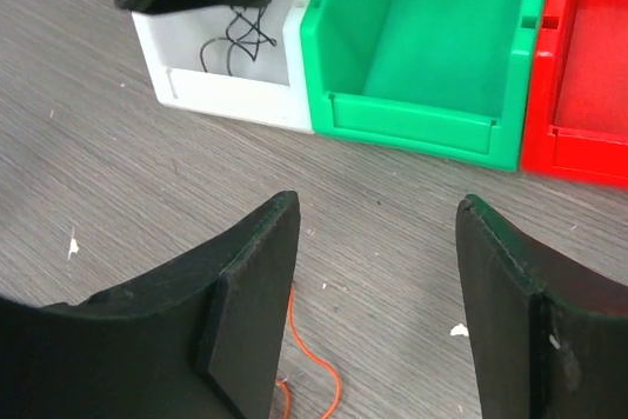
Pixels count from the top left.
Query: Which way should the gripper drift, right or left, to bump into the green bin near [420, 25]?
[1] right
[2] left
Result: 1
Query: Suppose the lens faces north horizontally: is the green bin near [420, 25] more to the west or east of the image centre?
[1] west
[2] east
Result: 2
